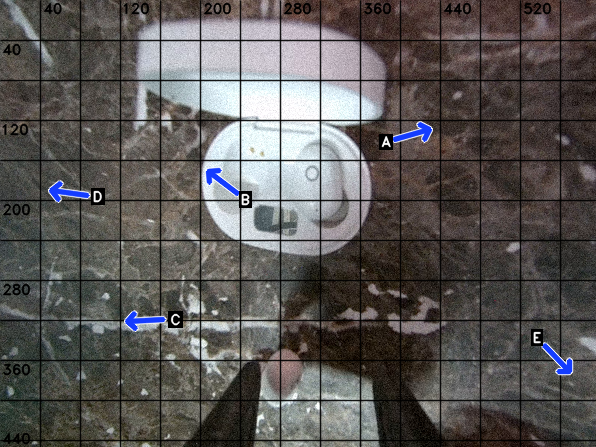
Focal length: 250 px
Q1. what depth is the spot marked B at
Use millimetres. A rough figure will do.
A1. Maybe 92 mm.

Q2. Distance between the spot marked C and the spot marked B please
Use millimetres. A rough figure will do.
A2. The distance is about 99 mm.

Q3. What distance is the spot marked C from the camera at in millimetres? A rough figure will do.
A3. About 138 mm from the camera.

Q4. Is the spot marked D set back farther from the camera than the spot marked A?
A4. yep

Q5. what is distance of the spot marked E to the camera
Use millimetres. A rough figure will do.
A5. It's roughly 80 mm from the lens.

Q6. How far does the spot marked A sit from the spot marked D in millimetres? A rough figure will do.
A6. Approximately 183 mm.

